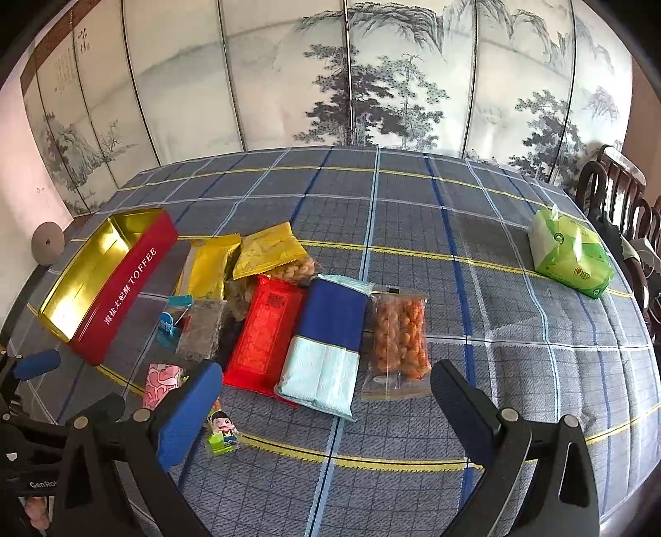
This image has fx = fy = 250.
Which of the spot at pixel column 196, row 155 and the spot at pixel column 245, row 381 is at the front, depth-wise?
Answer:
The closer one is the spot at pixel column 245, row 381.
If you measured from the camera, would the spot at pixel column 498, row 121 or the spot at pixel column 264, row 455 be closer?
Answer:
The closer one is the spot at pixel column 264, row 455.
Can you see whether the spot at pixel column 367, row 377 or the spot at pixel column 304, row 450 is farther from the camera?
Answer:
The spot at pixel column 367, row 377, by depth.
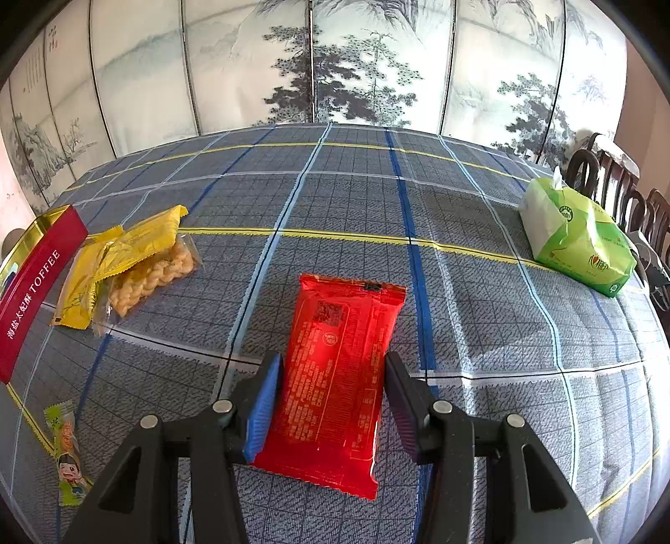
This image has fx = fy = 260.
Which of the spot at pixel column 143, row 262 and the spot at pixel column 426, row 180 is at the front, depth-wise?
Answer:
The closer one is the spot at pixel column 143, row 262.
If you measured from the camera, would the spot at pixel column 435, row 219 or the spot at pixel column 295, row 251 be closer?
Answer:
The closer one is the spot at pixel column 295, row 251.
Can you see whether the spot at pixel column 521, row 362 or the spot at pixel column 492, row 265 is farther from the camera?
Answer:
The spot at pixel column 492, row 265, by depth.
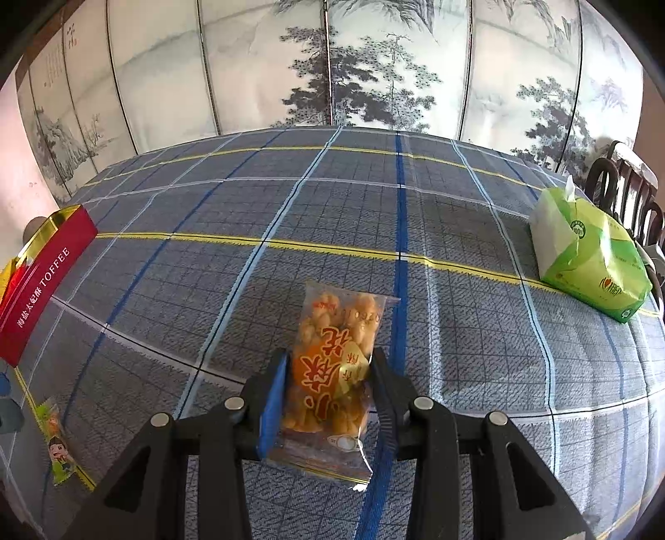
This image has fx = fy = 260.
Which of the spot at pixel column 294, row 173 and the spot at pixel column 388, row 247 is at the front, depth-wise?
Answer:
The closer one is the spot at pixel column 388, row 247.
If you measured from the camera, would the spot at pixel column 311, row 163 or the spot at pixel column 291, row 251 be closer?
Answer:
The closer one is the spot at pixel column 291, row 251.
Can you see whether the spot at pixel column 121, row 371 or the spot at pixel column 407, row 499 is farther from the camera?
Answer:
The spot at pixel column 121, row 371, by depth.
